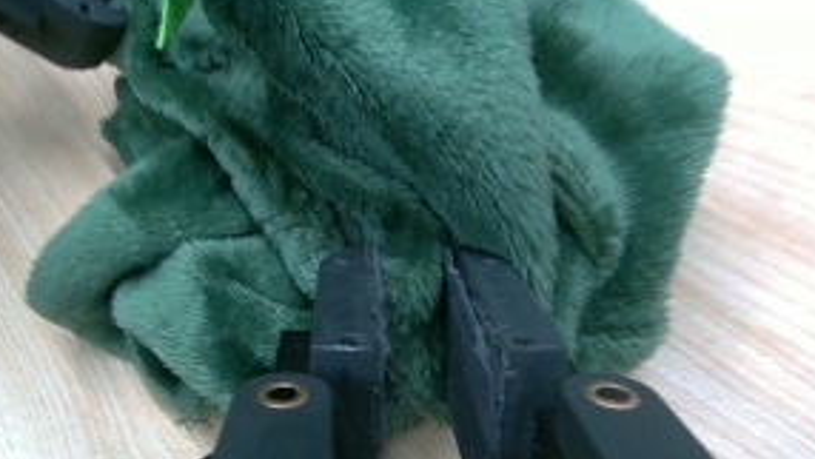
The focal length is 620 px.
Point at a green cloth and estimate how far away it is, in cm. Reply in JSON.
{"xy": [417, 92], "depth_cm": 10.8}
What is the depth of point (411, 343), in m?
0.099
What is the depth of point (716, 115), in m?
0.117
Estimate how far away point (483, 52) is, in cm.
10.1
